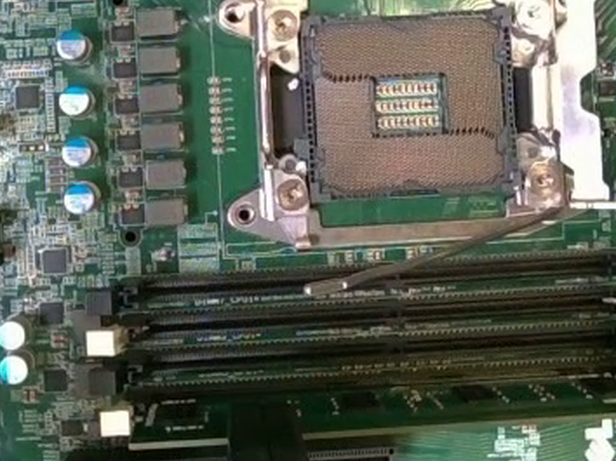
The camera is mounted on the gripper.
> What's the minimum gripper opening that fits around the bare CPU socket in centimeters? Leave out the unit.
5.8
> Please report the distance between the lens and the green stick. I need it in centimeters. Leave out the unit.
18.1
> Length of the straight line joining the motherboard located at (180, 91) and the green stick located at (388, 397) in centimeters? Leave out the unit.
9.9
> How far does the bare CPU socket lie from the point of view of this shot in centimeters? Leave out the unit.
19.2
